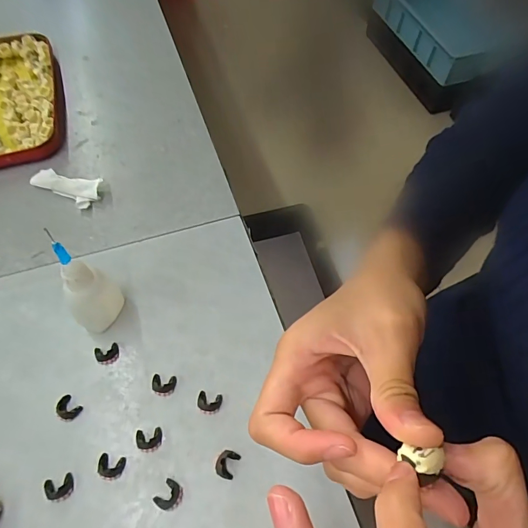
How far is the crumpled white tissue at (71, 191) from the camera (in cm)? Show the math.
Endpoints: (29, 182), (99, 196)
Real size: about 6.5 cm
Size in the image = sqrt((99 - 29)^2 + (196 - 182)^2) = 71 px
Focal length: about 410 px
Distance from the camera = focal length * real size / size in the image = 410 * 6.5 / 71 = 37.5 cm
